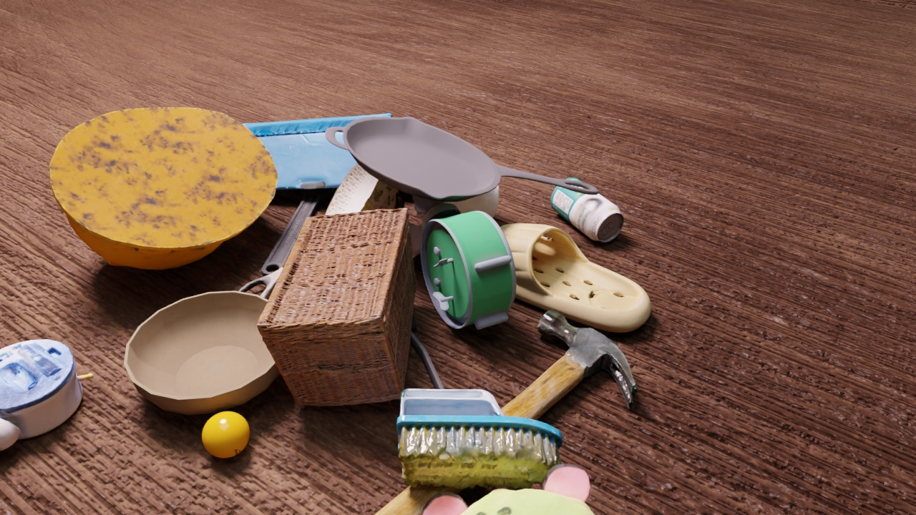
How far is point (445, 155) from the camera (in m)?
0.80
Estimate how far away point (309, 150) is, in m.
0.91
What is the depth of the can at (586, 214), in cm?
89.6
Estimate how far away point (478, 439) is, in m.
0.52
